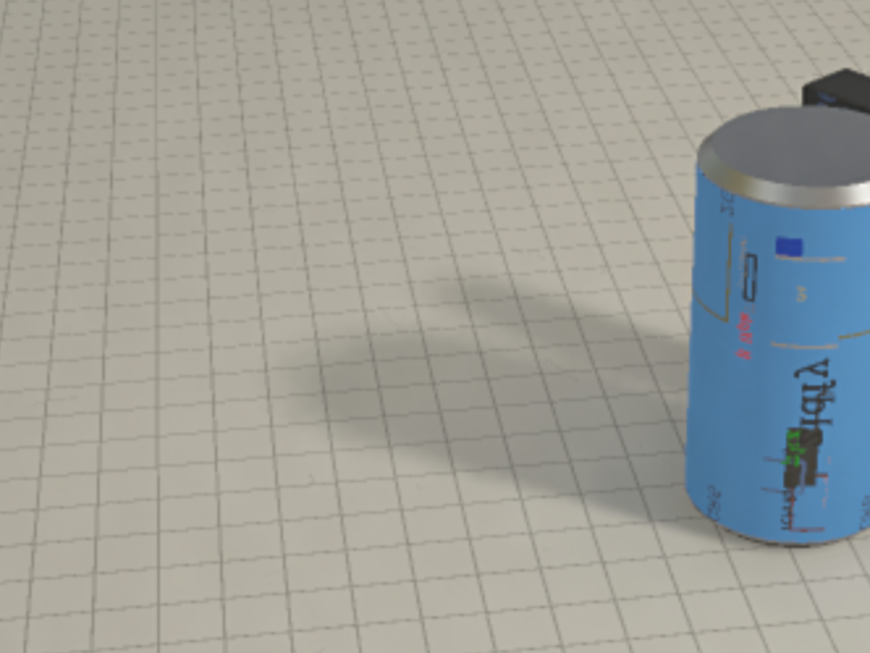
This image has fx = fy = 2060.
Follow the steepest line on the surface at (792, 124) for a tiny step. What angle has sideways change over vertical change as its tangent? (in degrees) About 90 deg.
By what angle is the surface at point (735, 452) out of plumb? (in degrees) About 0 deg.
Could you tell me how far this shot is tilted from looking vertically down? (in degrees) About 61 deg.
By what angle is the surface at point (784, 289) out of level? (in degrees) About 90 deg.
